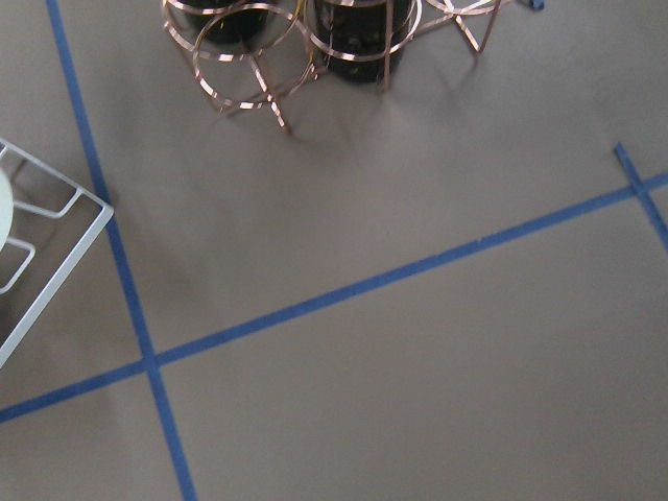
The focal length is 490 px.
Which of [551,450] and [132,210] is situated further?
[132,210]

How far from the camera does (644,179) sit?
14.95 inches

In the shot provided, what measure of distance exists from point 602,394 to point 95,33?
0.509 meters

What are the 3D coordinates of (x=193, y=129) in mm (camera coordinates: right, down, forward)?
(-118, -103, 406)

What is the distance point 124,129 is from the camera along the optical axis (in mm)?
409

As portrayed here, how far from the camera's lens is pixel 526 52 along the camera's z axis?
16.03 inches

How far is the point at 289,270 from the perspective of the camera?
378 mm

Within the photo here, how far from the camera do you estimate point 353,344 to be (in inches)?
14.33

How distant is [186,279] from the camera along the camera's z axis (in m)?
0.380

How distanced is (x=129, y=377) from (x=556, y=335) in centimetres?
32.0

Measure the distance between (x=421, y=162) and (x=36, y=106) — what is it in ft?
1.091

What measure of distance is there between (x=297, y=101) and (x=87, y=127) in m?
0.180

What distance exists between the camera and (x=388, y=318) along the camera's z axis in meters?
0.367

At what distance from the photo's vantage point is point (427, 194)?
1.265 feet

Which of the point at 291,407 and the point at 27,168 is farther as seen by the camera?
the point at 27,168

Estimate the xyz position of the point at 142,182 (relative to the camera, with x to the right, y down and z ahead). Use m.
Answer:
(-0.158, -0.059, 0.399)

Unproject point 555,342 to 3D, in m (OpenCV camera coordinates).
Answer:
(0.163, 0.066, 0.357)

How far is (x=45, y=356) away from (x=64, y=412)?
0.046m

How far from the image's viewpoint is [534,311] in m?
0.363

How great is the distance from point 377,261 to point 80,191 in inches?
9.68

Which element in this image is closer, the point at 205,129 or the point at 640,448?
the point at 640,448
